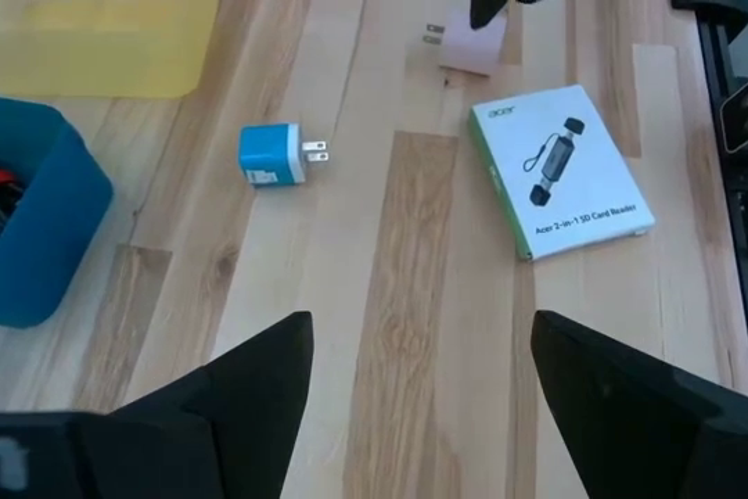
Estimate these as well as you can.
1. how far from the light-blue charger are the gripper tips right now
[centimetres] Tell me briefly.
The Euclidean distance from the gripper fingertips to the light-blue charger is 20.9 centimetres.
